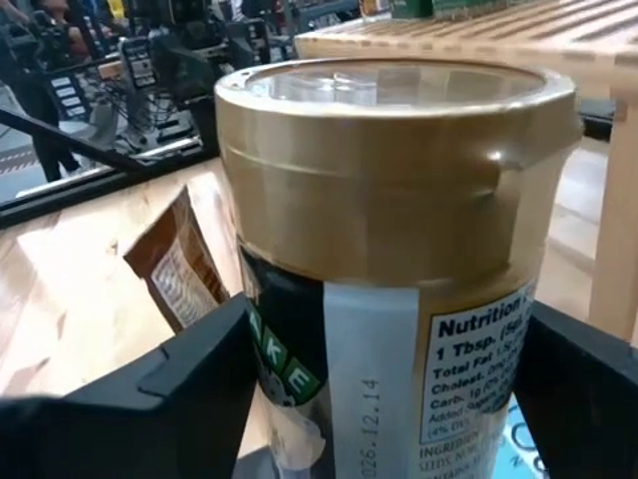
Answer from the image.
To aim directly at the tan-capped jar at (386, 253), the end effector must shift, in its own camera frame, up.
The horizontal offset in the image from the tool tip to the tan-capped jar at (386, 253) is 0.2 inches to the left.
